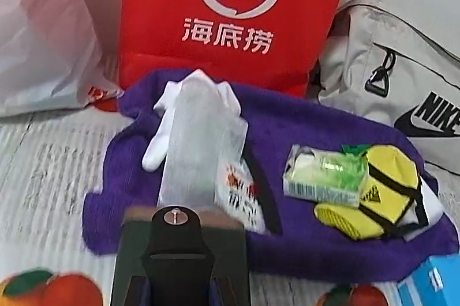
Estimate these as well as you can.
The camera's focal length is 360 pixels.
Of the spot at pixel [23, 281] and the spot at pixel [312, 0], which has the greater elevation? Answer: The spot at pixel [312, 0]
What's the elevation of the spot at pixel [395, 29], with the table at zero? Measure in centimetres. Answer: 14.9 cm
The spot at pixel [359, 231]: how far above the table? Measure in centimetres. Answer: 3.1 cm
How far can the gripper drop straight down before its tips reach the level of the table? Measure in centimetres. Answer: 11.7 cm
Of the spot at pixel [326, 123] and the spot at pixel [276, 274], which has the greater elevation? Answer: The spot at pixel [326, 123]
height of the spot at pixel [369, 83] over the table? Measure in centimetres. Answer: 7.5 cm
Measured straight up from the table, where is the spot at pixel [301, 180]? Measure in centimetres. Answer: 3.1 cm
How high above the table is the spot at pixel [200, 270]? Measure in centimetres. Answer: 12.4 cm
